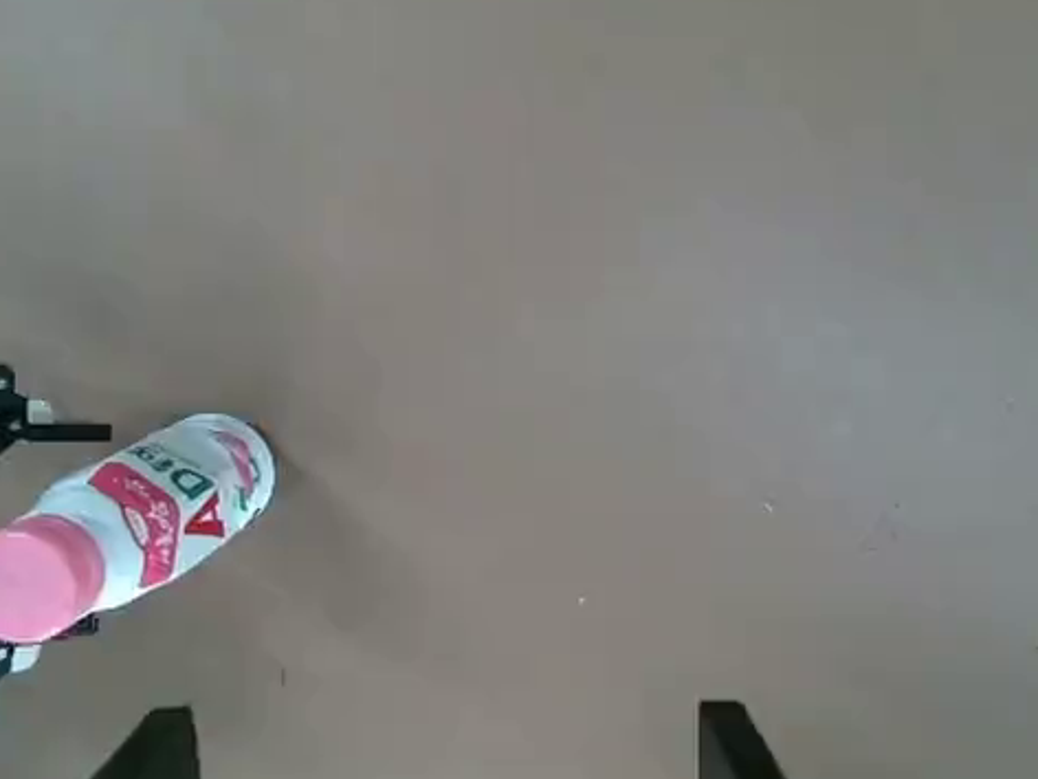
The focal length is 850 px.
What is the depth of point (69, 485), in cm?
31.3
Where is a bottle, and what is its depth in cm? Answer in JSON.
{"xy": [159, 502], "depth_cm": 32.8}
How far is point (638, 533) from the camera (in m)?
0.473
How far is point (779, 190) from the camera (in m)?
0.449
